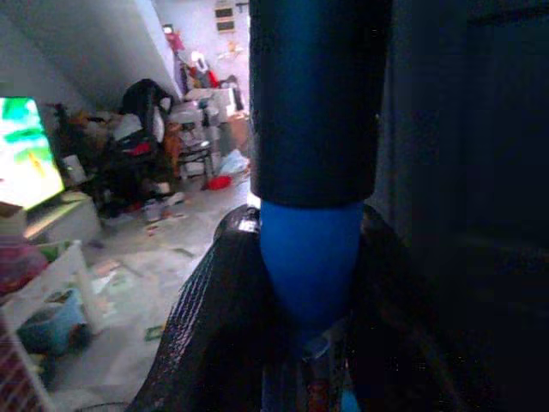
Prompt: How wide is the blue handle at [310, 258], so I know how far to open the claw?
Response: 0.6in

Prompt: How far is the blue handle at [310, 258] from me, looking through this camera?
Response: 2.5in

